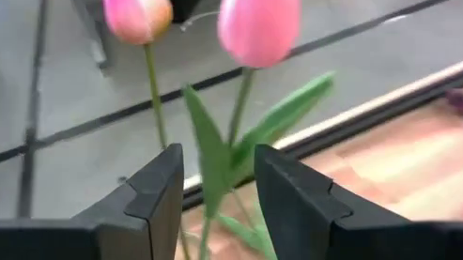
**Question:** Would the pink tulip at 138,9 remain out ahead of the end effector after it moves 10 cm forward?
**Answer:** no

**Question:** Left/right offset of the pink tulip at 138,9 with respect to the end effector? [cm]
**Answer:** left 3.6 cm

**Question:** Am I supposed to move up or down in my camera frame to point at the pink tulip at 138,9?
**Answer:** up

